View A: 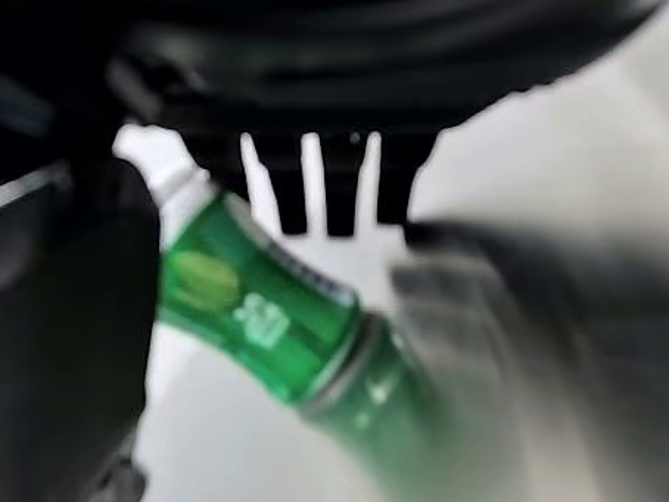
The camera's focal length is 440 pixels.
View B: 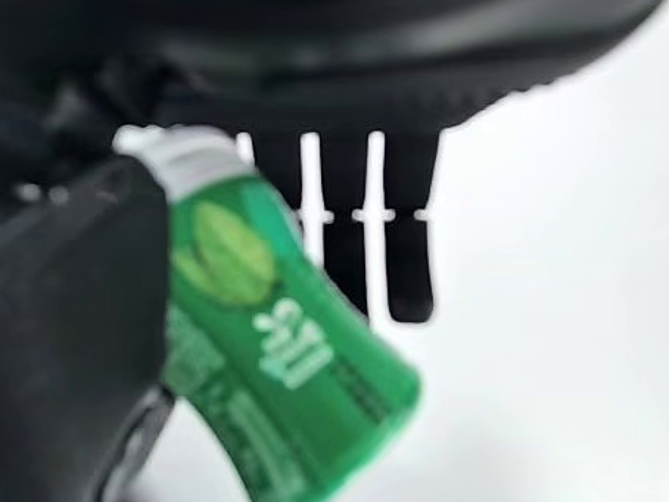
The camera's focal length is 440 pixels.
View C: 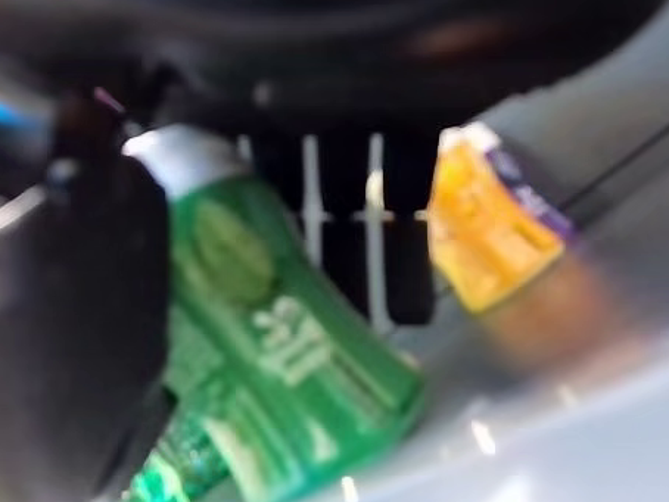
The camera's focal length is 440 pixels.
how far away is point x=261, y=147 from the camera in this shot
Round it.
4 inches.

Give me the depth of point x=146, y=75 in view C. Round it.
2 inches.

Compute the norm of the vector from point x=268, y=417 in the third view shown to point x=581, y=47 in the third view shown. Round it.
3 inches.

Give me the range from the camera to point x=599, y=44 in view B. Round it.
3 inches.

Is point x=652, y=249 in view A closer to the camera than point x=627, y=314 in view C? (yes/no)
No.

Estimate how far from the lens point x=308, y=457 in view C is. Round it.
3 inches.

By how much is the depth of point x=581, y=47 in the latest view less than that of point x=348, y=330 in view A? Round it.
2 inches.

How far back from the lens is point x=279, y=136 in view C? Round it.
3 inches.

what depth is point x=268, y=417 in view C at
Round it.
3 inches.

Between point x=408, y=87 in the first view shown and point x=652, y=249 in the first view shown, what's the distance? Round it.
4 inches.

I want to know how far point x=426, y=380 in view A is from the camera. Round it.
5 inches.

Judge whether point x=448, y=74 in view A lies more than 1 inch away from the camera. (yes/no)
Yes.

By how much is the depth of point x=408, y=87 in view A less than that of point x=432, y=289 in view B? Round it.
2 inches.

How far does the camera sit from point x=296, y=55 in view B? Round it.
2 inches.

